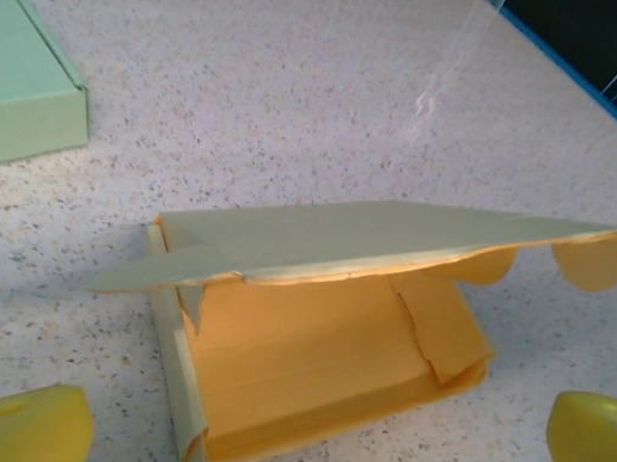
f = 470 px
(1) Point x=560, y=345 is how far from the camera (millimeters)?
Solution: 303 millimeters
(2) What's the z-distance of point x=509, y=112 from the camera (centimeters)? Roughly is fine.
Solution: 50 centimeters
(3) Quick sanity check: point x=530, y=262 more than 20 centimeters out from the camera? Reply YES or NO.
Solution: YES
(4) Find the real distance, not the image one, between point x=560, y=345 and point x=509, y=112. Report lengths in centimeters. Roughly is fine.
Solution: 29 centimeters
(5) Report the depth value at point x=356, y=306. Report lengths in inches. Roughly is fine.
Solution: 11 inches
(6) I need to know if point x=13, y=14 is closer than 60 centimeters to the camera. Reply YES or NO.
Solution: YES
